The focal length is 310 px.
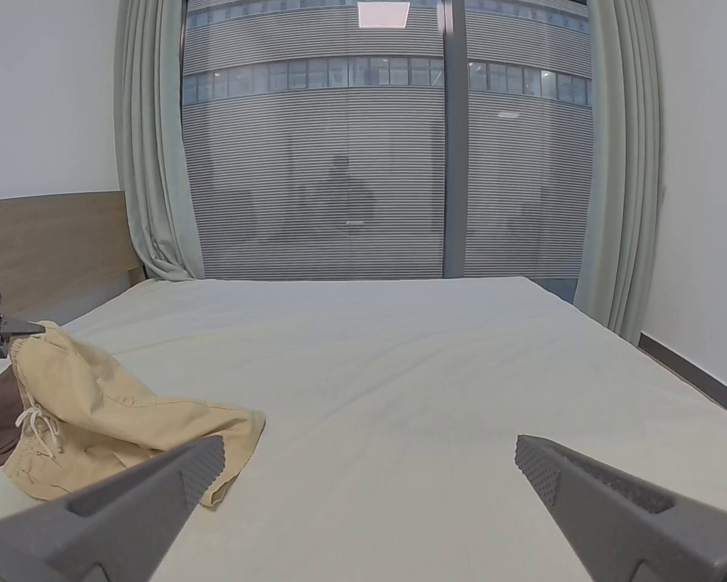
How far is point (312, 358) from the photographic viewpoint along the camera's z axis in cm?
75.8

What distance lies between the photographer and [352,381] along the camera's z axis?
66.4cm

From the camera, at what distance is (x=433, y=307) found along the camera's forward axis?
3.511 ft

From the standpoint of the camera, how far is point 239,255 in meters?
1.61

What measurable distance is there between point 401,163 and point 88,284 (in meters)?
1.52

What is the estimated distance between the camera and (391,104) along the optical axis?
138.9 cm

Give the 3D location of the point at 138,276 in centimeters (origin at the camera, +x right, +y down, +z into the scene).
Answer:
(-113.1, -6.7, 139.9)

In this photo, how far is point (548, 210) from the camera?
140.0 centimetres

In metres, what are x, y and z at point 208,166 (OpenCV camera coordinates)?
(-0.794, -0.627, 1.465)

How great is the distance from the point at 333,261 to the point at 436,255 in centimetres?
52.7

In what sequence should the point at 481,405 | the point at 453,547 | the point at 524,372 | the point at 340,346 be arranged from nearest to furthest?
the point at 453,547 → the point at 481,405 → the point at 524,372 → the point at 340,346

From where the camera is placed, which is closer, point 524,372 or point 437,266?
point 524,372

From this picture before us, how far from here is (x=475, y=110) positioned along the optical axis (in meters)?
1.30

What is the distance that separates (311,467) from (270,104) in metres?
1.56

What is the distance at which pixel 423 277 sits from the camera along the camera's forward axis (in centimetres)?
163.6

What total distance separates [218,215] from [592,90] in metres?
1.97

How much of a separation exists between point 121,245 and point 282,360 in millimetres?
1157

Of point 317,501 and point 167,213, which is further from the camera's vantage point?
point 167,213

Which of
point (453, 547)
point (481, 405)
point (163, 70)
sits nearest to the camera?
point (453, 547)

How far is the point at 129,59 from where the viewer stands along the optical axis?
1.10 m

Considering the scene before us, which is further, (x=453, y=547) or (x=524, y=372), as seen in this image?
(x=524, y=372)

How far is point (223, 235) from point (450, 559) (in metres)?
1.64

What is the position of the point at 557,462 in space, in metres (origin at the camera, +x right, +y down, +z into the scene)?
(0.054, 0.049, 0.075)
